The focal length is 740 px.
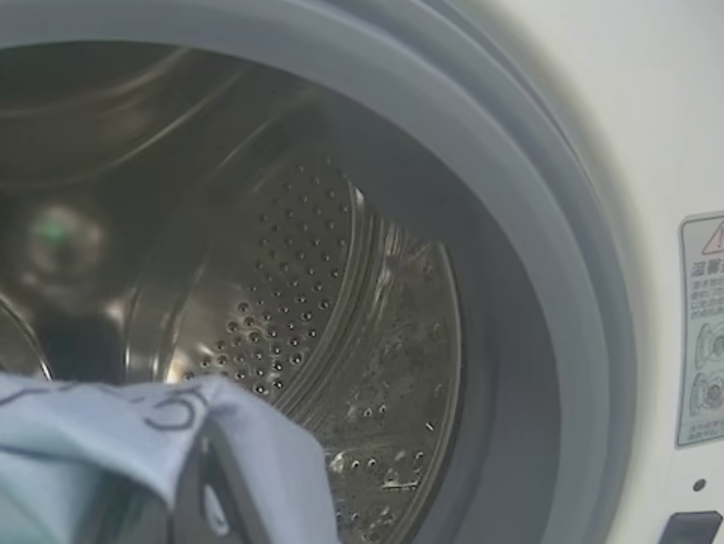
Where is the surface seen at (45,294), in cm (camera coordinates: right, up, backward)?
(-22.6, -1.5, -50.7)

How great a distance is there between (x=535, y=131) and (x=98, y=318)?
0.41m

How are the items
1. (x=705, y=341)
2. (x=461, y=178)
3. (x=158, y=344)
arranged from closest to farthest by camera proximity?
1. (x=461, y=178)
2. (x=705, y=341)
3. (x=158, y=344)

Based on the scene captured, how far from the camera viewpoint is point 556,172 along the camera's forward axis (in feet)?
0.69

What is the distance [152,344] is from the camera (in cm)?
55.7

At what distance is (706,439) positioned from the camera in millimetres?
279

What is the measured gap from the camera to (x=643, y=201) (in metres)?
0.23

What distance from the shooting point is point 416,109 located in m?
0.19

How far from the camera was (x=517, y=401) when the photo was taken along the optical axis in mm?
273

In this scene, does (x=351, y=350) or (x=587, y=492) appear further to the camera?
(x=351, y=350)

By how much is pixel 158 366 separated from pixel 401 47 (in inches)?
17.14

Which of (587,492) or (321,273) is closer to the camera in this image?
(587,492)

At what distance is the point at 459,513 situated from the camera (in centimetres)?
32.4

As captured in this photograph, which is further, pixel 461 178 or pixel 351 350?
pixel 351 350

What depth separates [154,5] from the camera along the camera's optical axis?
0.15 m

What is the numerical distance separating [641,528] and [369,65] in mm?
198

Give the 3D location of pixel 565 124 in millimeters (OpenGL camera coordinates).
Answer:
(51, 38, -209)

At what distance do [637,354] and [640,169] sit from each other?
0.06m

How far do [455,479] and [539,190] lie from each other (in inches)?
6.48

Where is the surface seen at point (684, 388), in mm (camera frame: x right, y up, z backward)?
(101, -37, -265)

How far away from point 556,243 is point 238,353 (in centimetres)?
41.9

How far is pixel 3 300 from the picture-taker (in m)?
0.50

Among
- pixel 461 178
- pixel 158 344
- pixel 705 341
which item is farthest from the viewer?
pixel 158 344
